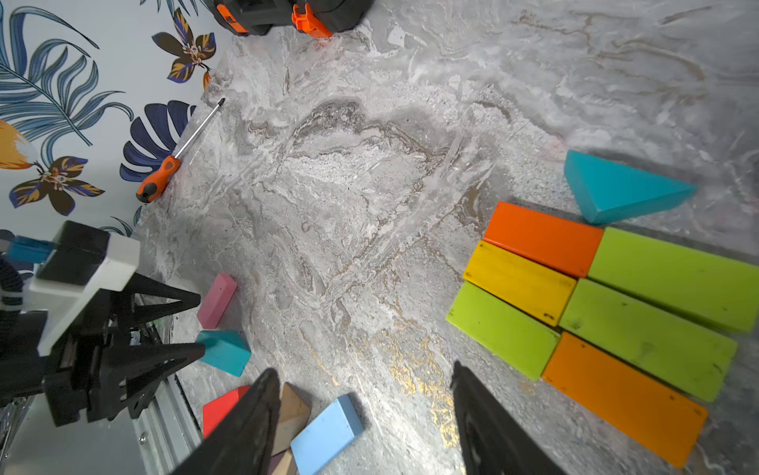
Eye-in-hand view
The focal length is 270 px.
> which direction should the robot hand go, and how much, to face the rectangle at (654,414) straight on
14.1 centimetres right, 4.5 centimetres down
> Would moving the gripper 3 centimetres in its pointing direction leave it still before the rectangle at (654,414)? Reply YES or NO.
NO
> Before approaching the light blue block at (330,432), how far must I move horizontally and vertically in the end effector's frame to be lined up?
3.0 centimetres left, 13.7 centimetres down
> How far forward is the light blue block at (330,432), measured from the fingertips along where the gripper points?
Approximately 5.8 centimetres
